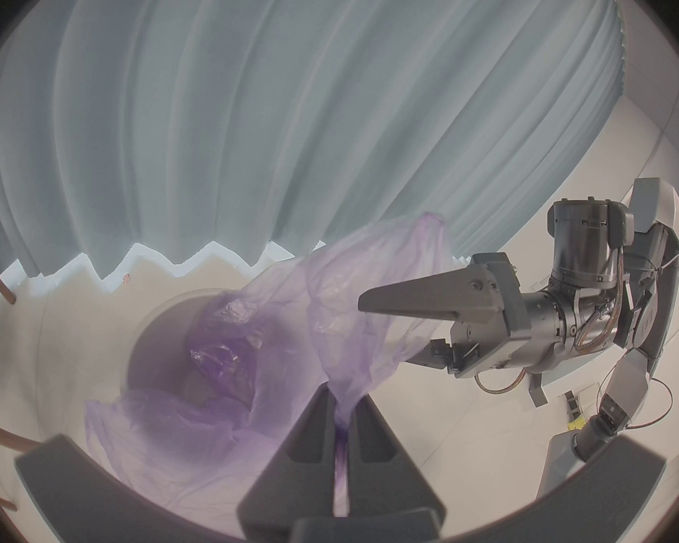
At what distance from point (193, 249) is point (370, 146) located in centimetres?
53.7

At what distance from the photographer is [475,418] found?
0.582m

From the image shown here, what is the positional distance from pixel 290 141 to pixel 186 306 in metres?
0.331

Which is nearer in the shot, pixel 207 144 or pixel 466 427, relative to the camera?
pixel 207 144

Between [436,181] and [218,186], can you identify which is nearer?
[218,186]

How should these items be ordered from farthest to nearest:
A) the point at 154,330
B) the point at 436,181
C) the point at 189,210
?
1. the point at 436,181
2. the point at 189,210
3. the point at 154,330

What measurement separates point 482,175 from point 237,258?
3.425 ft

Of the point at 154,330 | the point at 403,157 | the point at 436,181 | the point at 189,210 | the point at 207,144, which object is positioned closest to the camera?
the point at 154,330

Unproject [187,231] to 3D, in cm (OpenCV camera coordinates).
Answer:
(-37.6, -10.2, 42.5)

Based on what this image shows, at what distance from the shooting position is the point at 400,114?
0.452 meters

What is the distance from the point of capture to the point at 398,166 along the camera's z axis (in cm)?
54.2

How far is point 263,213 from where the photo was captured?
447mm

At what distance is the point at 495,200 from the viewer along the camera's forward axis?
0.978m

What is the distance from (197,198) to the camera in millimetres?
395

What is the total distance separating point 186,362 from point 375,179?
65.7 centimetres

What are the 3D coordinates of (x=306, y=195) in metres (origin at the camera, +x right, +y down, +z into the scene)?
(-0.088, -0.206, 0.528)

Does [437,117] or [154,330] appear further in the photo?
[437,117]

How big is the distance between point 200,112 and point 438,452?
1.015 metres

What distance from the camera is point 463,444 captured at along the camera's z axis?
0.492 metres

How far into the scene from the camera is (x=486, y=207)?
3.319 ft

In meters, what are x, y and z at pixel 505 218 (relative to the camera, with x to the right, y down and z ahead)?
(1.272, -0.416, 1.268)

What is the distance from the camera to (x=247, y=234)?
50.2 cm

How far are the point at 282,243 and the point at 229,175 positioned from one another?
0.283 m
